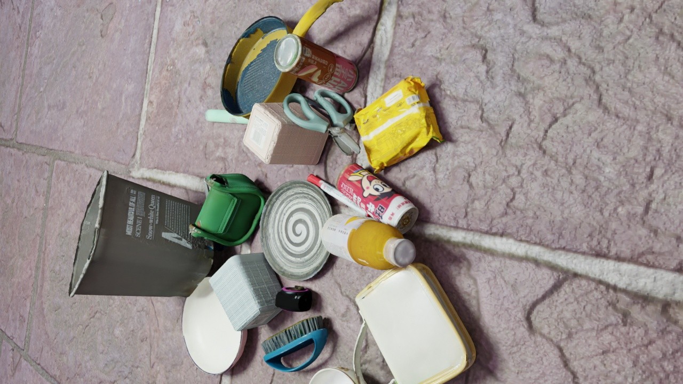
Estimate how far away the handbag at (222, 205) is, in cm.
91.8
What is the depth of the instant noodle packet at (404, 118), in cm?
74.0
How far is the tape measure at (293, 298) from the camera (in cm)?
83.6
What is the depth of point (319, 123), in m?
0.765
